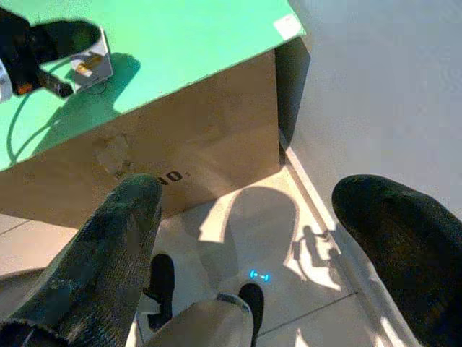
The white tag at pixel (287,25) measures 2.4 centimetres across.
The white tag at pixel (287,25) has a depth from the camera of 32.0 centimetres.
